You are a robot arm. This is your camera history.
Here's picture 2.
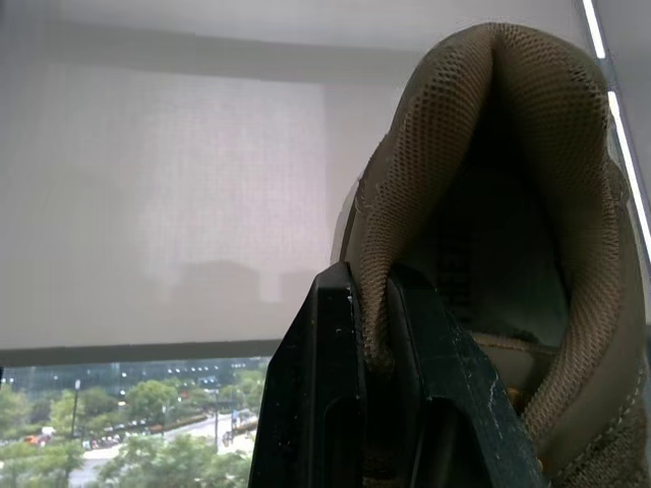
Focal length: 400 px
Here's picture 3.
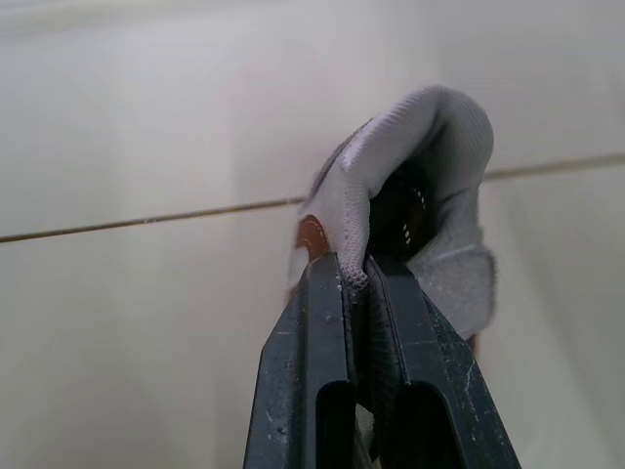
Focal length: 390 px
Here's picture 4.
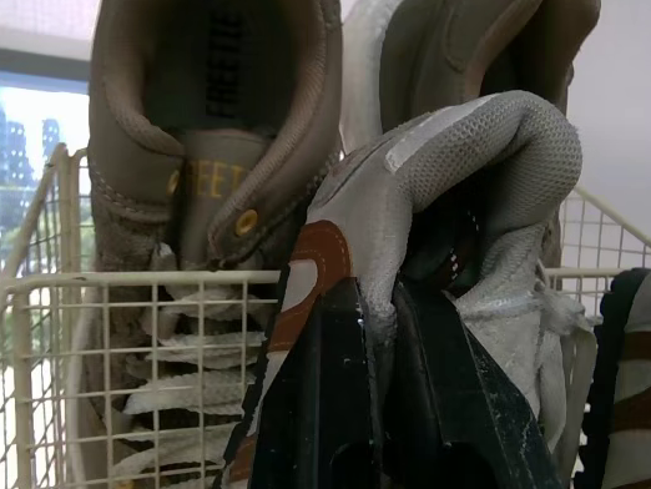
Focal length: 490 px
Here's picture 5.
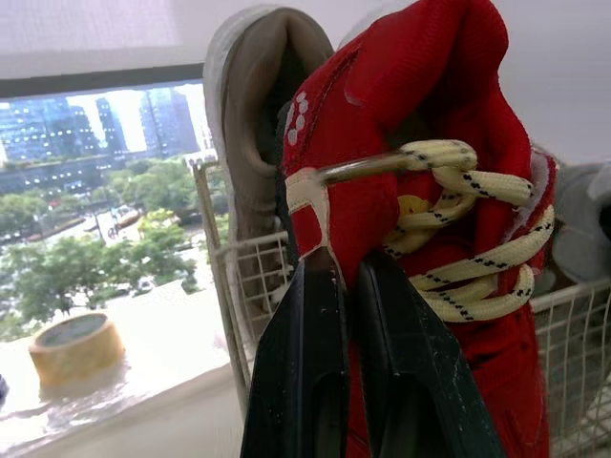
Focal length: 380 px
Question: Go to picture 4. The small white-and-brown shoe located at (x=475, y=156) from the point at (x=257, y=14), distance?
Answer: About 0.092 meters.

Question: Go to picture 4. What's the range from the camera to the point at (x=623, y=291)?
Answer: About 0.160 meters.

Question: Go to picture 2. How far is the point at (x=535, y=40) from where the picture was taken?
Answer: About 0.074 meters.

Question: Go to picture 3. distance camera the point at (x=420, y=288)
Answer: About 0.077 meters.

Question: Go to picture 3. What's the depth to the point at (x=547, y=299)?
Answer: About 0.135 meters.

